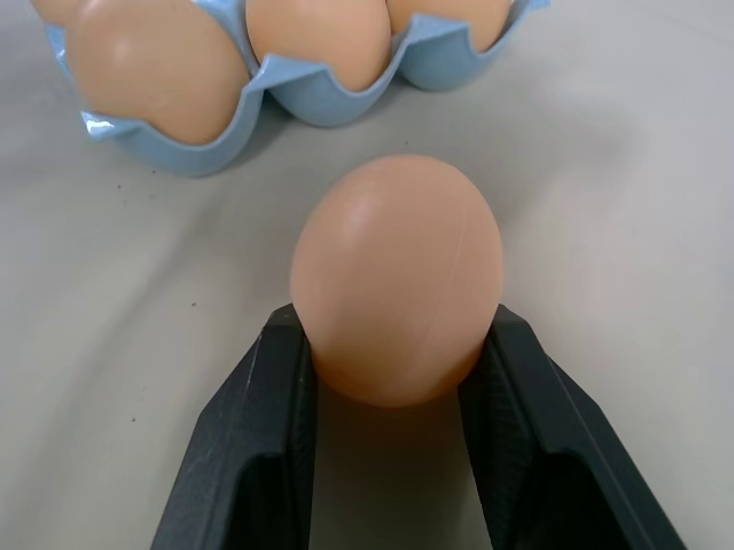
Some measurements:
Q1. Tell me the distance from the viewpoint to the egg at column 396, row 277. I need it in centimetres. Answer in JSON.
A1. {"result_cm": 6.9}

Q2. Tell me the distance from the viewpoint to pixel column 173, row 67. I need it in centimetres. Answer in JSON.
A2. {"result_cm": 10.4}

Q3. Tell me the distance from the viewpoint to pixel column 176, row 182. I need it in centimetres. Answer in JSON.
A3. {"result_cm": 13.5}

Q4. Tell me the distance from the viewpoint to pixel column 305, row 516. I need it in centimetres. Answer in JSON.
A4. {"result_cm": 6.6}

